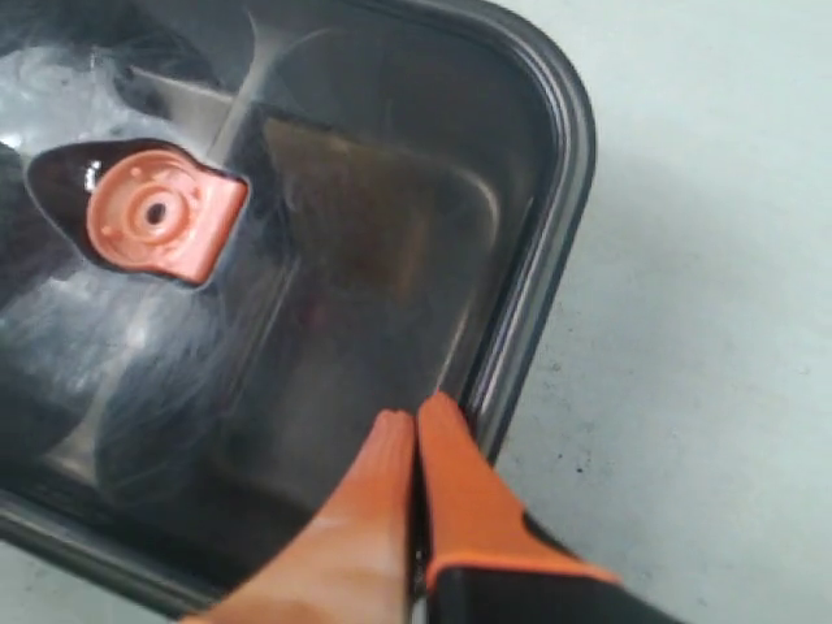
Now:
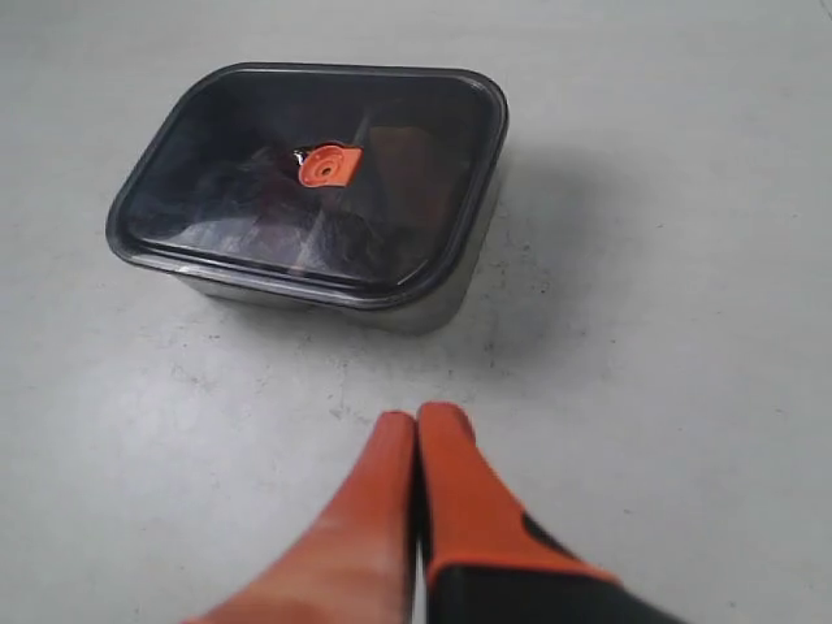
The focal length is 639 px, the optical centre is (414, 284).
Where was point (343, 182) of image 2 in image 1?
[195, 270]
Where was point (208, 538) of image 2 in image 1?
out of view
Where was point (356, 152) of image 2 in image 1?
[229, 189]
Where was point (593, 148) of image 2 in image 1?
[696, 172]
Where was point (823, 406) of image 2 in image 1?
out of view
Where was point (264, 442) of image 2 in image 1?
out of view
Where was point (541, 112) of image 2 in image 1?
[603, 68]
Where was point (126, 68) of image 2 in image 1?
out of view
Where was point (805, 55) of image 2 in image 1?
out of view
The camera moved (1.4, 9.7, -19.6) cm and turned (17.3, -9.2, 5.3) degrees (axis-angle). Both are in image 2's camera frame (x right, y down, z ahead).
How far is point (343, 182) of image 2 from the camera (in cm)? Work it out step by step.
Same point in image 1: (195, 270)
Lens distortion: small
Without the rotation = (195, 270) rotated by (-17.3, 9.2, -5.3) degrees = (307, 480)
Shift in y = 480 - 182 = 298 px
Pixels from centre = 480 - 284 = 196 px
Depth = (focal length * move down - pixels from centre * move ahead) / shift = (639 * 9.7 - 196 * (-19.6)) / 298 = (6198.3 - (-3841.6)) / 298 = 10039.9 / 298 = 33.7 cm
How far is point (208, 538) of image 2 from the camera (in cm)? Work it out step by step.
Same point in image 1: out of view, so can't triangulate
Estimated depth ≈ 33.0 cm
